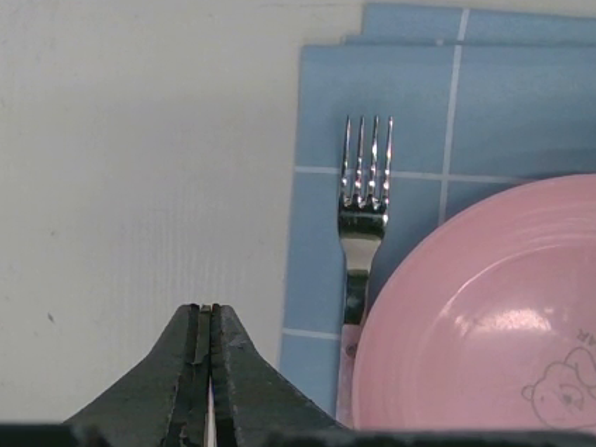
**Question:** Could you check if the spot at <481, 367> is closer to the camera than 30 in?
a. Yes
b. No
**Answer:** a. Yes

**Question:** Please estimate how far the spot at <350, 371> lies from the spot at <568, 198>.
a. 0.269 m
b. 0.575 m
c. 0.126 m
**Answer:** c. 0.126 m

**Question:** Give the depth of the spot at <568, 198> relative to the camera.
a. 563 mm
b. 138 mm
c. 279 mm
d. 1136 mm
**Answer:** c. 279 mm

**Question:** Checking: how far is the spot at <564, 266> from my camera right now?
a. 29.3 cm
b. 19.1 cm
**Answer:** a. 29.3 cm

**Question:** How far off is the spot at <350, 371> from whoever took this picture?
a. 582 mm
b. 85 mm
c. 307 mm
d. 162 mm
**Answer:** c. 307 mm

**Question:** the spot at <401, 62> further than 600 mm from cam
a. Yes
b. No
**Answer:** b. No

